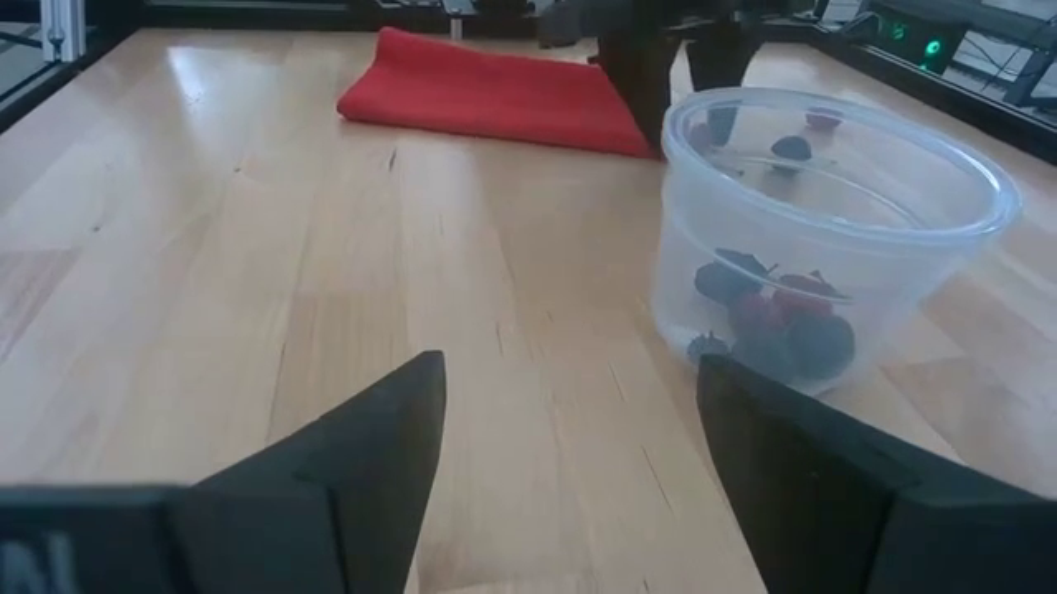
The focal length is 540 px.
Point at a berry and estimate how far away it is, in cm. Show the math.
Pixel: (820, 335)
Edge pixels: (788, 348), (854, 348)
Apparent span = 854 - 788 = 66 px
Actual span: about 2.3 cm
Distance = focal length * actual span / apparent span = 540 * 2.3 / 66 = 18.8 cm
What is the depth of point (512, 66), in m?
0.419
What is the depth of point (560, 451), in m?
0.184
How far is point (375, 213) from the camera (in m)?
0.290
